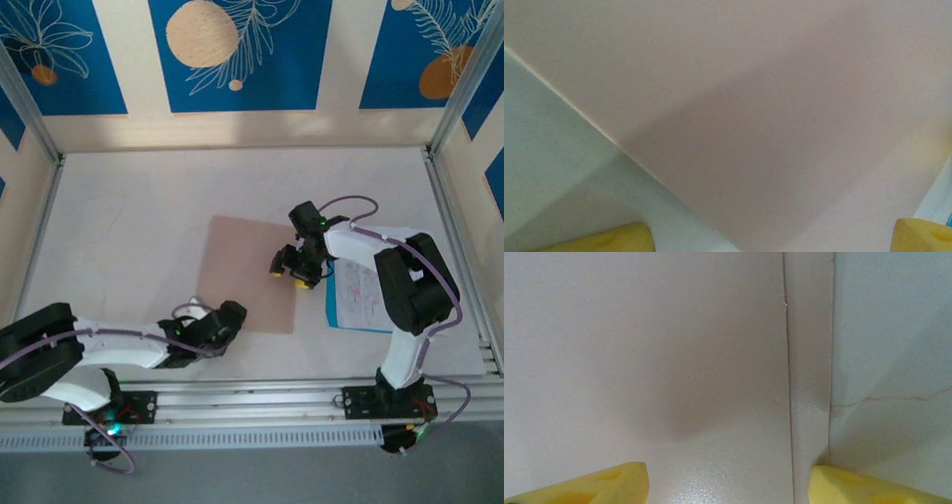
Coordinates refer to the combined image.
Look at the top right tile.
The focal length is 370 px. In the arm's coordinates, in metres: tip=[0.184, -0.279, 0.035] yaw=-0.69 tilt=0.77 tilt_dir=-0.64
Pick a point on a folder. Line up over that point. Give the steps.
Folder: pixel (792, 35)
Where the gripper would land: (721, 201)
Offset right in the image ≈ 0.030 m
Offset up in the image ≈ 0.043 m
Image right, in the arm's axes = (cos(yaw), sin(yaw)) = (cos(-0.69), sin(-0.69)) = (0.771, -0.637)
Image up, in the arm's axes = (-sin(yaw), cos(yaw)) = (0.637, 0.771)
Move = offset right × image right + offset up × image up = 0.030 × (0.771, -0.637) + 0.043 × (0.637, 0.771) = (0.051, 0.014) m
New position = tip + move = (0.184, -0.279) + (0.051, 0.014) = (0.235, -0.265) m
Length of the move = √(0.051² + 0.014²) = 0.053 m
Lined up before the move (within 0.02 m)? 0.053 ≥ 0.02, so no
